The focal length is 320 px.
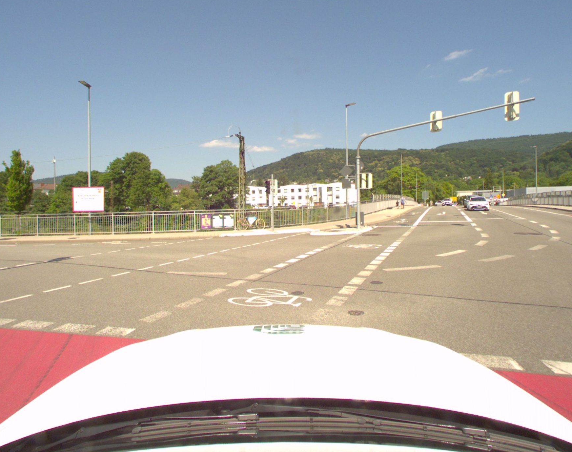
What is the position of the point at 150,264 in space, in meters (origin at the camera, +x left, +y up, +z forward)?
(3.71, -1.02, 8.65)

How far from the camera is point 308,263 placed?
27.3 feet

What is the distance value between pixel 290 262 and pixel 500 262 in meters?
4.93

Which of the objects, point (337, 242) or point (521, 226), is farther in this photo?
point (521, 226)

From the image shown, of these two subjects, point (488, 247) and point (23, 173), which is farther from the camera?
point (23, 173)

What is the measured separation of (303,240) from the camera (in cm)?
1380

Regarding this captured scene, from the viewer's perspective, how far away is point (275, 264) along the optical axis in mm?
8252

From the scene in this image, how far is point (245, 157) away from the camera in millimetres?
28936

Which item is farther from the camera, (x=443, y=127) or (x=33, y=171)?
(x=33, y=171)

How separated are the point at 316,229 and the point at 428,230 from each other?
6262mm

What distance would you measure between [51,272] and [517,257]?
11.7 metres

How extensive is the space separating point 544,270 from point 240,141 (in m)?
25.4

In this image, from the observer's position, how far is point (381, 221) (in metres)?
24.1

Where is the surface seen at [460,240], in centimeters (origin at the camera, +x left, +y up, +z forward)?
(-650, -49, 1217)

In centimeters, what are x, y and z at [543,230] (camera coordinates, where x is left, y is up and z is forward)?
(-1148, -15, 1468)

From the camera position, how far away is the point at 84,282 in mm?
6788

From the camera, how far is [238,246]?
12.0m

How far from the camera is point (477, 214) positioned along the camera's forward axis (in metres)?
27.7

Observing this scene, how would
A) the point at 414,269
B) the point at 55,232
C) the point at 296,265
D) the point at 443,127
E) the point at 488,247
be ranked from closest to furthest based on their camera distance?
the point at 414,269, the point at 296,265, the point at 488,247, the point at 443,127, the point at 55,232

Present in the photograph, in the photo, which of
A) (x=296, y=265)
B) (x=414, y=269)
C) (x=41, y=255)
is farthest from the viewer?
(x=41, y=255)

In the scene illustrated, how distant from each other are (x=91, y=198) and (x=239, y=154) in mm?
13222

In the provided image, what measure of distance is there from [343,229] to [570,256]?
33.7ft

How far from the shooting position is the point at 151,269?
26.4 feet
